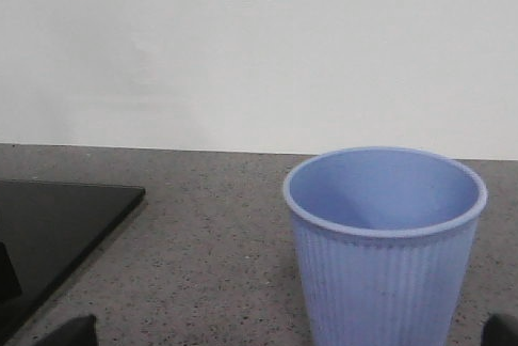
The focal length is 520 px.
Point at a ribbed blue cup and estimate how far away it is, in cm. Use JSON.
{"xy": [384, 217], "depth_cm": 25.1}
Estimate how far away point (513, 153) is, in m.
0.484
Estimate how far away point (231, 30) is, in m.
0.482
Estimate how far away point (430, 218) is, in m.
0.241
